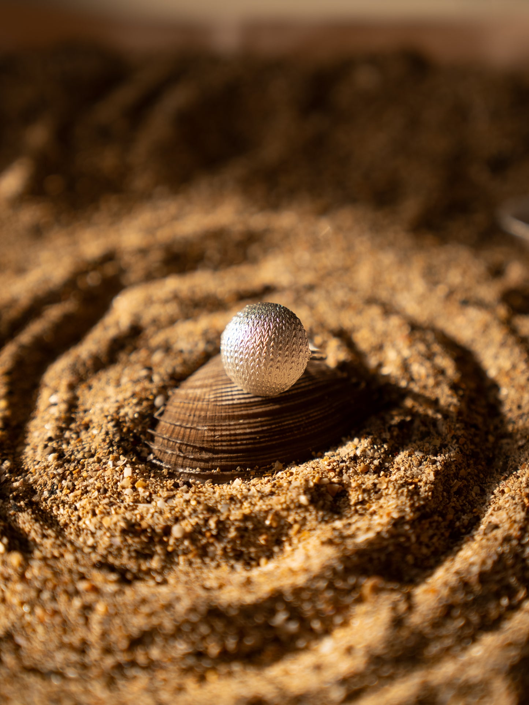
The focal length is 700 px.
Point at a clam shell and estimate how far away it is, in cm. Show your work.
Pixel: (252, 421)
Edges: (155, 438), (362, 404)
Size in pixels = √((362 - 155)² + (438 - 404)²) = 210 px
Real size ≈ 3.8 cm
Distance = focal length · real size / size in pixels = 700 · 3.8 / 210 = 12.7 cm
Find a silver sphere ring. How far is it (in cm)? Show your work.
Pixel: (266, 349)
Edges: (254, 304), (277, 394)
Size in pixels = √((277 - 254)² + (394 - 304)²) = 93 px
Real size ≈ 1.6 cm
Distance = focal length · real size / size in pixels = 700 · 1.6 / 93 = 12.0 cm
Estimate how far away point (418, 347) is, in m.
0.149
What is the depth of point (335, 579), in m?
0.108
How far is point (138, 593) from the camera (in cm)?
10.9
